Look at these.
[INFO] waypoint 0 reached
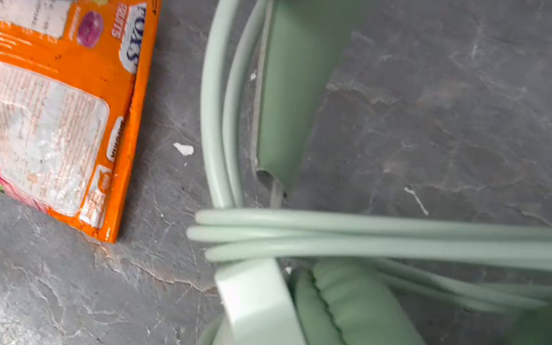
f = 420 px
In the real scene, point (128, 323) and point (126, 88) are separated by 11.1 cm, point to point.
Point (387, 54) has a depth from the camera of 24.9 cm.
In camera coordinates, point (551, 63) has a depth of 25.4 cm.
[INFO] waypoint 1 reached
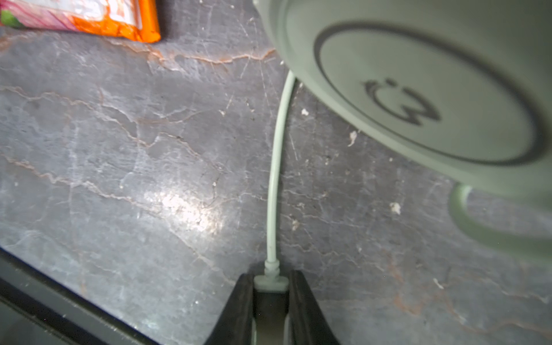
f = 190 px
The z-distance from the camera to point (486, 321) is 9.3 cm.
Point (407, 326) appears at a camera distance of 9.4 cm.
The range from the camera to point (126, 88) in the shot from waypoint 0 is 20.5 cm.
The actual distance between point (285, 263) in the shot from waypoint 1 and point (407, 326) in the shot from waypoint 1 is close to 6.6 cm.
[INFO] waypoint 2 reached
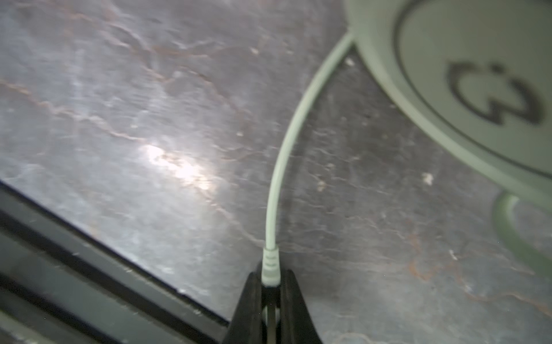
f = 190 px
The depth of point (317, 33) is 8.3 cm.
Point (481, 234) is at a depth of 9.5 cm.
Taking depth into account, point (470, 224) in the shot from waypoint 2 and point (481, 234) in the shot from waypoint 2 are 0.7 cm apart.
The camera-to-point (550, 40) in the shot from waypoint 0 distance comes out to 25.8 cm.
